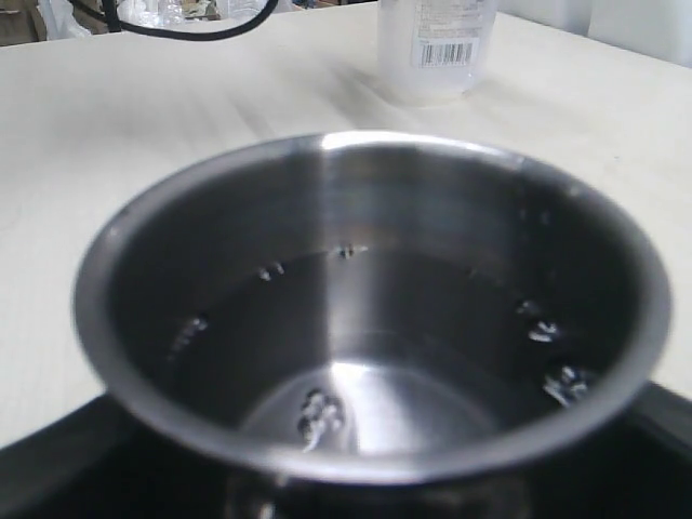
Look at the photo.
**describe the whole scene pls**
A round, open metal vessel fills most of the view, with dark blurry parts beneath it. Behind it is a pale table with a whitish container that has a barcode label. A black cable and some clear plastic show near the top left.

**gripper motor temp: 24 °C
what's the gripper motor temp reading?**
The gripper motor temperature reads 24 °C.

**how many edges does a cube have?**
12 edges

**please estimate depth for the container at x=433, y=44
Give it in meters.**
about 0.308m

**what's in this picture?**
A shiny round metal container seen up close over a pale tabletop, with a whitish labelled container behind it.

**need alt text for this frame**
Close-up of a round metal vessel above a cream-coloured table.

